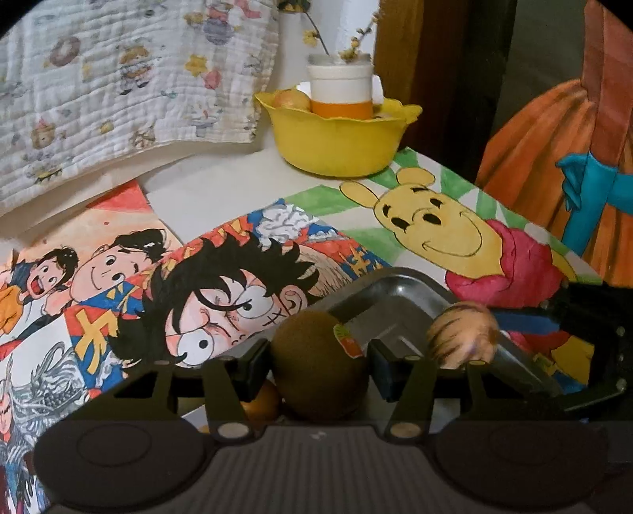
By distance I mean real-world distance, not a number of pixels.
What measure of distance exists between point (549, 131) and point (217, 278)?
0.630m

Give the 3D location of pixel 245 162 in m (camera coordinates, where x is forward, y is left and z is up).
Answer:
(0.401, 0.108, 0.164)

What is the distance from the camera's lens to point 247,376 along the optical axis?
104 mm

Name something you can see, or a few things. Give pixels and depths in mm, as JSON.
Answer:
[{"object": "metal tray", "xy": [400, 292], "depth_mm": 233}, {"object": "brown kiwi", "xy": [316, 363], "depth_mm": 123}]

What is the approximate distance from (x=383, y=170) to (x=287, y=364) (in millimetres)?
351

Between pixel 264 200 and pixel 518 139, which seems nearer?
pixel 264 200

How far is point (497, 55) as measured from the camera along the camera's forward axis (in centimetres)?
37.8

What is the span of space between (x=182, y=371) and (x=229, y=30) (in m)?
0.369

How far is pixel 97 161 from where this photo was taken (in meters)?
0.243

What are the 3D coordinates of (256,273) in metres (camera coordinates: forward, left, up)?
(0.248, 0.054, 0.000)

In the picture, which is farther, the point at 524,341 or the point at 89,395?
the point at 524,341

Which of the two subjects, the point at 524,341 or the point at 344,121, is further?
the point at 344,121

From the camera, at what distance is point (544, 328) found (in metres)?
0.150

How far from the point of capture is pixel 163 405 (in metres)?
0.068

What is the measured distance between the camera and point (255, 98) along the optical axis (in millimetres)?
344

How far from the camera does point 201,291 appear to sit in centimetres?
22.7

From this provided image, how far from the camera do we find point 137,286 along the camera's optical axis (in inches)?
8.95

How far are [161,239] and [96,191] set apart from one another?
0.122 metres
